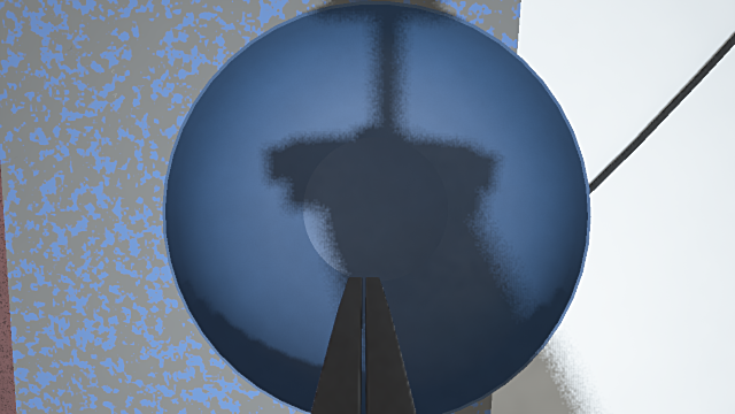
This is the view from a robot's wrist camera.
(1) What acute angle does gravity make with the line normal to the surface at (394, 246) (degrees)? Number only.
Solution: 0
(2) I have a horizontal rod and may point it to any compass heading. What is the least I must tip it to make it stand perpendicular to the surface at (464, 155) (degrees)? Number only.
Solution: 62
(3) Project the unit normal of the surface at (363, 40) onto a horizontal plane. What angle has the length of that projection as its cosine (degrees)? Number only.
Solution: 31
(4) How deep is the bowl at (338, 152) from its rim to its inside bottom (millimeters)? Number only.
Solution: 72
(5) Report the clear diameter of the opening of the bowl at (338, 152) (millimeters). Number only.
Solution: 225
